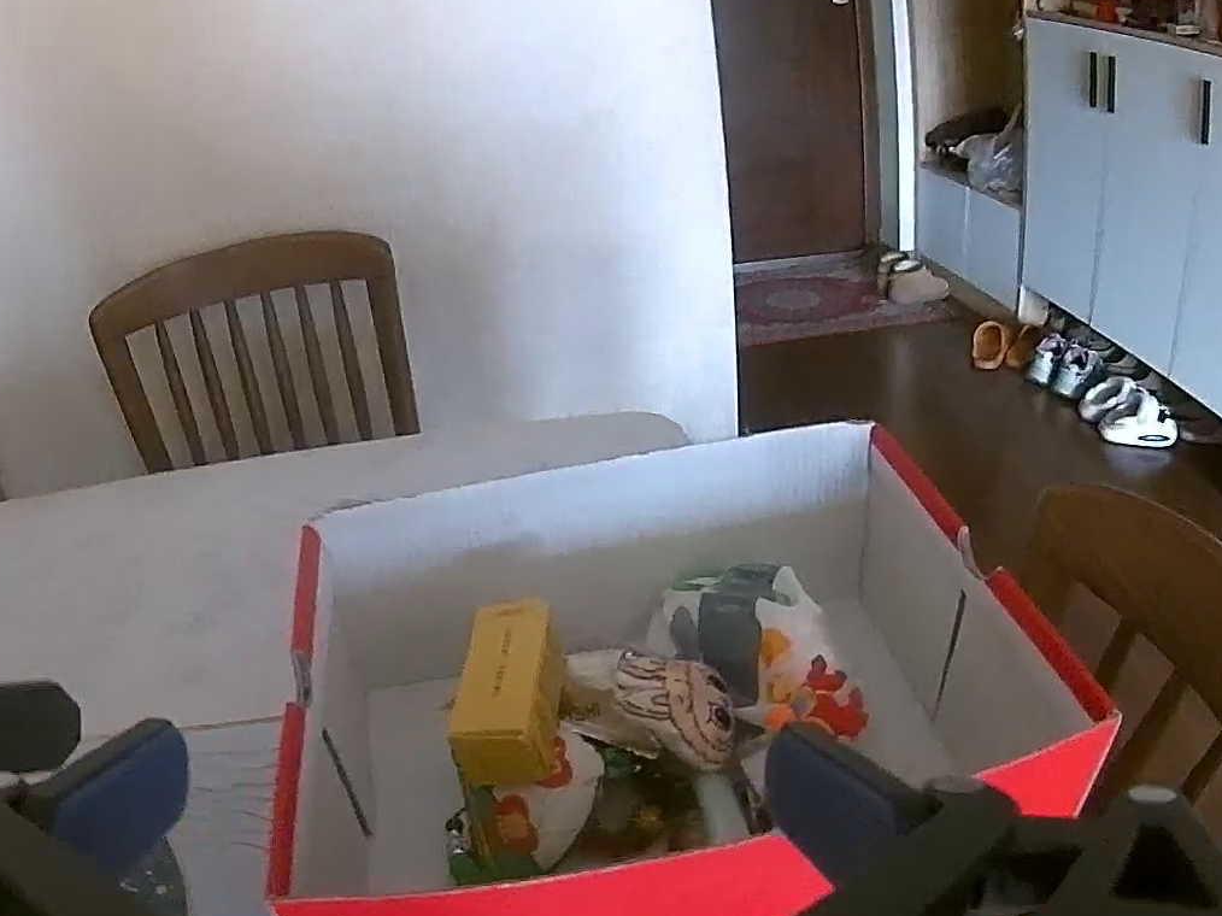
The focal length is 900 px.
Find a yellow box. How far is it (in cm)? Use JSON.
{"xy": [504, 712], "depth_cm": 31.9}
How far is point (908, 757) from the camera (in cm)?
36.7
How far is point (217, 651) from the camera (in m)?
0.51
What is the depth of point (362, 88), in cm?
115.5
